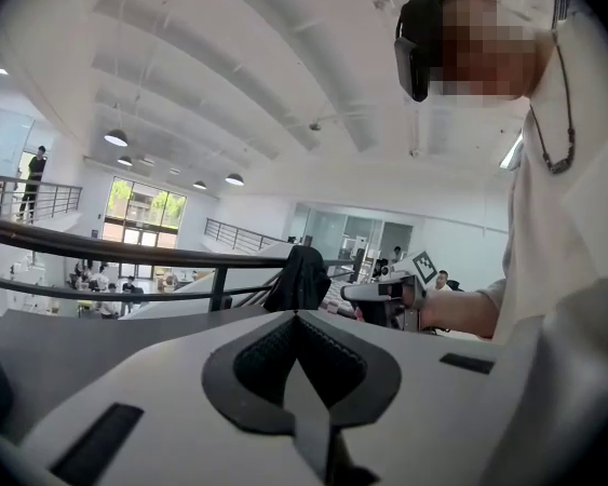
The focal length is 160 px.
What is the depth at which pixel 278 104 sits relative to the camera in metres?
2.243

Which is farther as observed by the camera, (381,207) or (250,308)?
(381,207)

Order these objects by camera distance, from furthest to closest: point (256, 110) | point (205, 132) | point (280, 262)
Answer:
point (205, 132)
point (256, 110)
point (280, 262)

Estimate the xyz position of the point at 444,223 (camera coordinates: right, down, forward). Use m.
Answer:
(2.665, -0.343, 2.564)

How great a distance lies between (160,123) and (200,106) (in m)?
1.291

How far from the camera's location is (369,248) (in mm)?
4208

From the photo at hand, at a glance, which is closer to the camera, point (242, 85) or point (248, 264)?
point (248, 264)

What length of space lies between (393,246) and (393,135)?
266.7 centimetres

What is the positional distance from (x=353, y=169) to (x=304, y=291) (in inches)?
124.24

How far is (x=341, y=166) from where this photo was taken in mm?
3336

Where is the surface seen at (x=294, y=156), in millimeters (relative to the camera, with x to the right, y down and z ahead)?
(-238, -2240, 3861)

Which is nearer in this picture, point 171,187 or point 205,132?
point 205,132

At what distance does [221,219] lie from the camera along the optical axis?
498.0 centimetres

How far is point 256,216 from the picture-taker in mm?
4397

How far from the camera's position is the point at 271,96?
2.085 m

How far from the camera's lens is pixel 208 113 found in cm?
240.3

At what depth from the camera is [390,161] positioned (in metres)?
2.883

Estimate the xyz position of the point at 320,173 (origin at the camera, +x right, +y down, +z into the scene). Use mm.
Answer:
(383, -1604, 3558)

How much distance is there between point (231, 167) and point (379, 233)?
466.4 centimetres

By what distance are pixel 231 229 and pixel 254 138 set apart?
105.81 inches

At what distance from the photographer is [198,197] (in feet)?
15.349

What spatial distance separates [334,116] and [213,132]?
2745 millimetres

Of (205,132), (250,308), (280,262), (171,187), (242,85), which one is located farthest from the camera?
(171,187)
